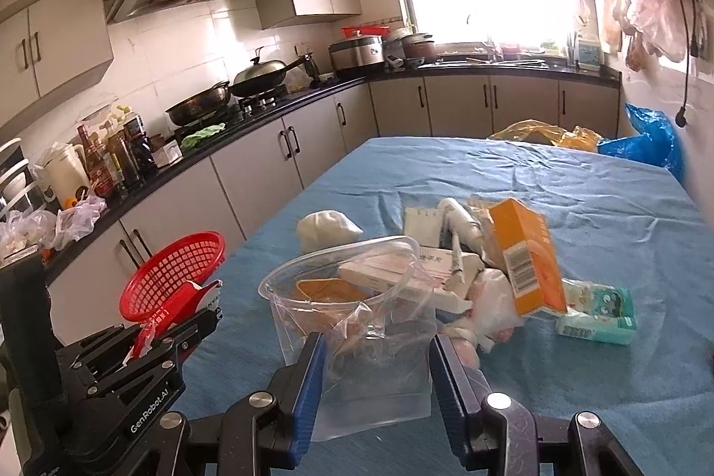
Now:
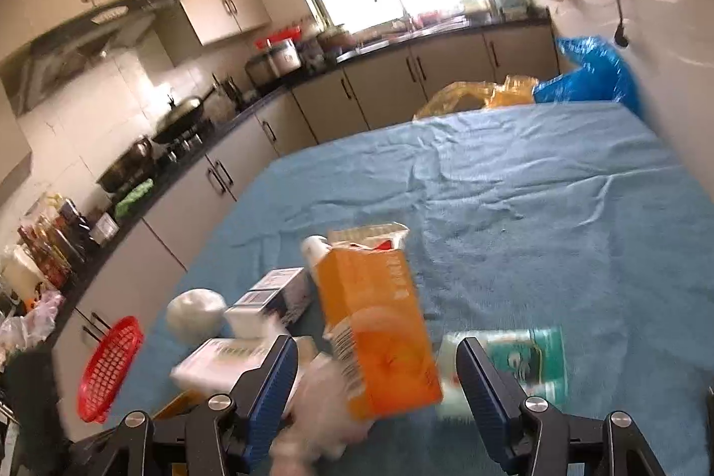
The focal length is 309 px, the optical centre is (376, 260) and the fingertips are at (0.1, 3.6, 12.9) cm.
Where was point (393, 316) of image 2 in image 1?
[544, 251]
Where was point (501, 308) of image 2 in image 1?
[587, 275]
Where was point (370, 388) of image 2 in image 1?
[541, 286]
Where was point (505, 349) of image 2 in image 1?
[601, 292]
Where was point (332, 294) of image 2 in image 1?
[506, 227]
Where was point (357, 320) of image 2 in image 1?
[530, 244]
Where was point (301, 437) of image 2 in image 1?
[473, 327]
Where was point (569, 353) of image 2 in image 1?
[634, 306]
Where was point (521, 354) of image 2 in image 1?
[611, 297]
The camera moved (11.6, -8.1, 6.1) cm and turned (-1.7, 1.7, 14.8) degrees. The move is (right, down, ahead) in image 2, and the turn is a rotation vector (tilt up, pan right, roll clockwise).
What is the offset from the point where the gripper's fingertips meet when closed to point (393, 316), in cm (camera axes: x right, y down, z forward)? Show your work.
Same point in image 1: (544, 251)
Lens distortion: too large to triangulate
Depth ≈ 17.0 cm
Right of the camera = (x - centre x) × depth / focal length = (393 - 376) × 17.0 / 309 = 0.9 cm
Down from the camera = (y - centre y) × depth / focal length = (316 - 260) × 17.0 / 309 = 3.1 cm
Offset = (right, down, depth) - fingertips = (0.9, 3.1, 17.0) - (0.1, 3.6, 12.9) = (0.8, -0.5, 4.1) cm
Between the fingers? no
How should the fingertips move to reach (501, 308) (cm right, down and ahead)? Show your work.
Same point in image 1: (587, 275)
Lens distortion: too large to triangulate
Depth ≈ 20.6 cm
Right of the camera ≈ 8.9 cm
Down from the camera ≈ 3.4 cm
Offset = (right, down, depth) - fingertips = (8.9, 3.4, 20.6) - (0.1, 3.6, 12.9) = (8.8, -0.2, 7.7) cm
Between the fingers? no
